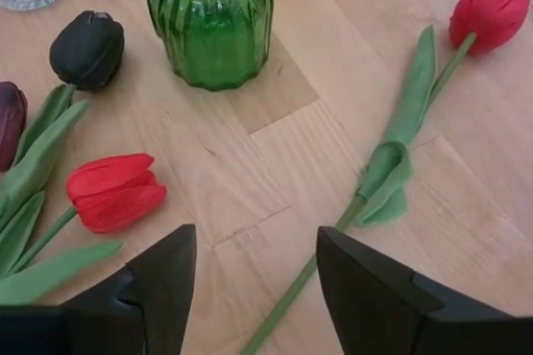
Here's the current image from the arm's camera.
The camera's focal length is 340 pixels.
> If I want to set a napkin beside the red tulip located at (489, 14) on the side facing the green vase located at (209, 31), which side of the red tulip located at (489, 14) is that in the image, right or left?
left
> When pixel columns are numbered from the left, which object has the smaller column index, the green vase located at (209, 31) or the red tulip located at (489, 14)?
the green vase
